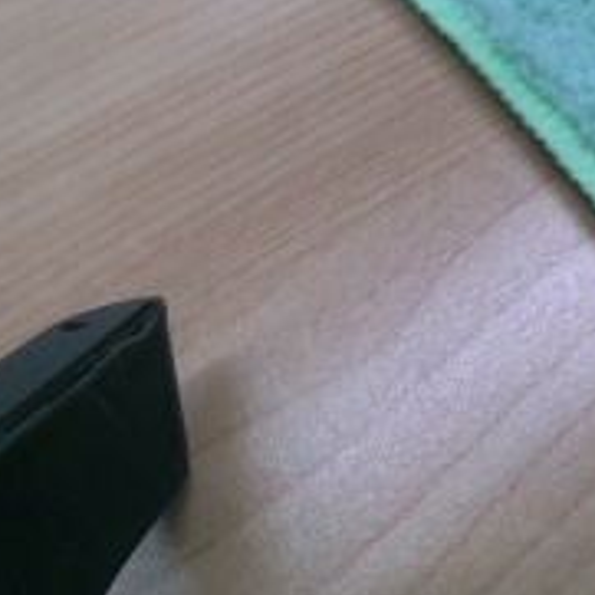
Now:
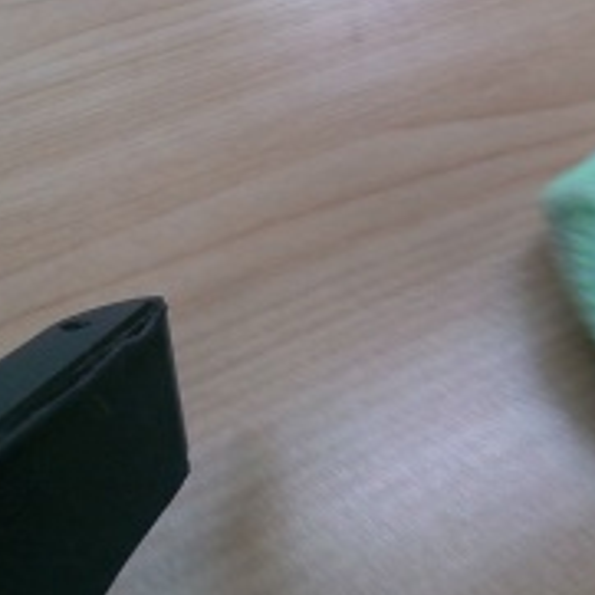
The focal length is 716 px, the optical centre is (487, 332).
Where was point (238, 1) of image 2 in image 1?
out of view
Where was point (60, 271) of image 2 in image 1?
out of view
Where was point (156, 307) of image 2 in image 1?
on the gripper
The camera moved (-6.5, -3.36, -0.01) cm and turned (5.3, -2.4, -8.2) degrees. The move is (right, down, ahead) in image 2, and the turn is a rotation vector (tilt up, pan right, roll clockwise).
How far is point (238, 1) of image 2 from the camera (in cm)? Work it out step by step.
Match in image 1: out of view, so can't triangulate
Depth: about 15.3 cm
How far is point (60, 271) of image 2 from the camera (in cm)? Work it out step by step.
Match in image 1: out of view, so can't triangulate
Depth: about 12.5 cm
